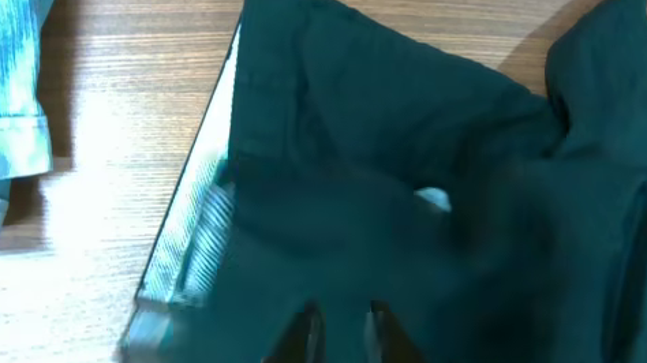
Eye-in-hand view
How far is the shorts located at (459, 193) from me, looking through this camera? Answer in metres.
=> Close to 0.334 metres.
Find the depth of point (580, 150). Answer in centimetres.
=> The camera is 33.5 centimetres from point (580, 150).
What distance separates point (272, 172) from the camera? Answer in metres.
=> I'd say 0.306 metres.
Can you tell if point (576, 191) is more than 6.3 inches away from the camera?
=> Yes
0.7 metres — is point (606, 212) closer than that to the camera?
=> Yes
